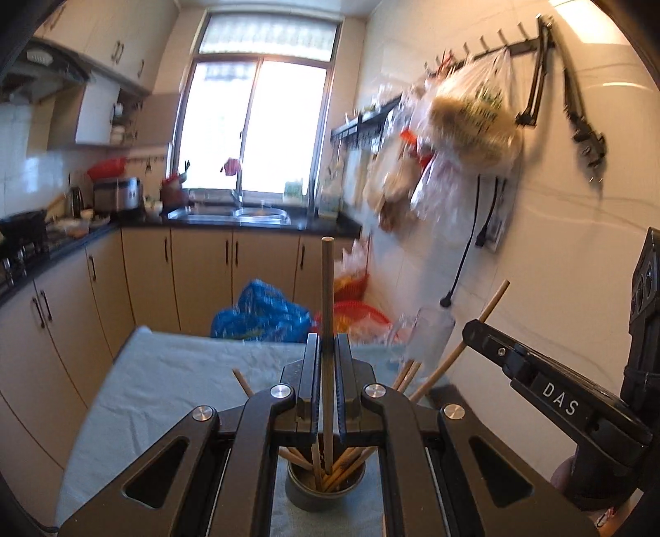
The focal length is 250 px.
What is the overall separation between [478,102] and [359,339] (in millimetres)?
823

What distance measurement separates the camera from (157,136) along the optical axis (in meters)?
1.357

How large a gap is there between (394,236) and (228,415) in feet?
3.423

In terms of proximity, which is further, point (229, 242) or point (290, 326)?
point (229, 242)

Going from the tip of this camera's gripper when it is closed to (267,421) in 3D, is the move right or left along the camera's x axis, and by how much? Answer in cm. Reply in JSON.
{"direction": "left", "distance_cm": 1.8}

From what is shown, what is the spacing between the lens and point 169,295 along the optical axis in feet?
4.311

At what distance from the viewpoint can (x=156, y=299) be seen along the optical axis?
1305 millimetres

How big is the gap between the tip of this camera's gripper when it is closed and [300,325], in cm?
60.8

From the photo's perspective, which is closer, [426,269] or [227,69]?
[426,269]

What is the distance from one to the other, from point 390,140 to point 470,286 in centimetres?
68.7

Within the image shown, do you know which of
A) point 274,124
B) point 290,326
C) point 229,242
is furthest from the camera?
point 274,124

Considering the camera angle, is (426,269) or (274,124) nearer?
(426,269)

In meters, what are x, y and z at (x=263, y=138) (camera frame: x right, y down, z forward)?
(-0.482, -1.025, 1.664)

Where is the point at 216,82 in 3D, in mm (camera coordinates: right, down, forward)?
(-873, -1500, 1414)

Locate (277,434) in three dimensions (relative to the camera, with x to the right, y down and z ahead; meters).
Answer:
(-0.015, 0.048, 0.065)

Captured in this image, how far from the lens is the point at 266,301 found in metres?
0.851

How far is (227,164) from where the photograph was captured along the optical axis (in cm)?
141.7

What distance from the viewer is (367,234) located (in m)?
1.332

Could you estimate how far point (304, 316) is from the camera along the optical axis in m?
0.769

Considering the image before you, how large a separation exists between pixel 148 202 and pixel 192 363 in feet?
4.807

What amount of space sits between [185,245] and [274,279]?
21.81 inches

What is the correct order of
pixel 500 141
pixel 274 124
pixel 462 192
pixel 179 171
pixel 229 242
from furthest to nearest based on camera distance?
pixel 274 124 > pixel 179 171 > pixel 229 242 > pixel 462 192 > pixel 500 141

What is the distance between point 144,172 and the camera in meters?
1.427

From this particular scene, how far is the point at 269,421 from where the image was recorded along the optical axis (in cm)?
6.5

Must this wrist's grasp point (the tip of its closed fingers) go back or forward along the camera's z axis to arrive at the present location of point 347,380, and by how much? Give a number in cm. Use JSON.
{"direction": "back", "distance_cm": 4.3}

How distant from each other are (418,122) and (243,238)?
1069 mm

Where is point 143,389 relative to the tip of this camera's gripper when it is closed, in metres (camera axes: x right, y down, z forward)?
(-0.324, 0.166, 0.194)
